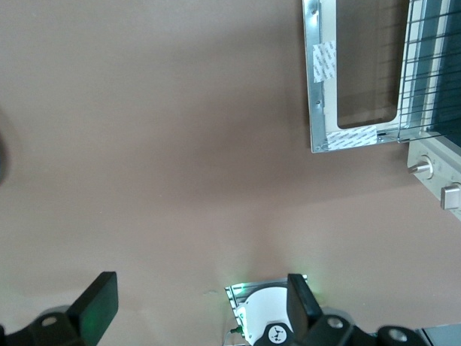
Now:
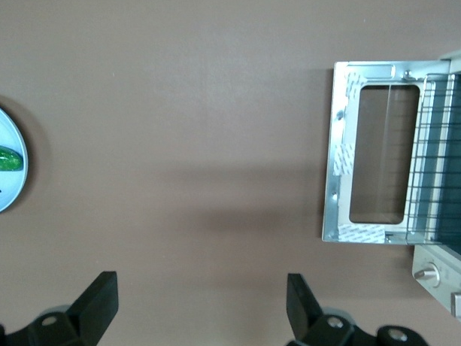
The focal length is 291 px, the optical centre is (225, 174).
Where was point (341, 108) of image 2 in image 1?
out of view
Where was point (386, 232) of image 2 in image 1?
[378, 132]
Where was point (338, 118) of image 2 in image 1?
[312, 12]
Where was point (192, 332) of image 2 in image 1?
[206, 251]
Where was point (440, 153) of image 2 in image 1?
[439, 31]
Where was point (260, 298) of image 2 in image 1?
[261, 213]
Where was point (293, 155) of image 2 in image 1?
[268, 66]
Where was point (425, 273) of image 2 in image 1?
[418, 168]
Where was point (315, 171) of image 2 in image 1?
[295, 79]
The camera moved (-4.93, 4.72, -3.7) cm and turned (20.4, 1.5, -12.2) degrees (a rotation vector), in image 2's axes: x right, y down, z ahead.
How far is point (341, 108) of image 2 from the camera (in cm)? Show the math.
Same point in image 1: out of view, so can't triangulate
Estimated depth ≈ 44.8 cm
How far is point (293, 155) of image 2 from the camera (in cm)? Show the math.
Same point in image 1: (268, 66)
Lens distortion: small
With the camera's turn undone = (268, 66) rotated by (-20.4, -1.5, 12.2) degrees = (268, 183)
Parallax in y = 183 - 155 = 28 px
Pixels from centre = 183 - 174 = 9 px
Depth = (focal length * move down - pixels from centre * move ahead) / parallax = (291 * 4.72 - 9 * (-3.7)) / 28 = (1373.52 - (-33.3)) / 28 = 1406.82 / 28 = 50.2 cm
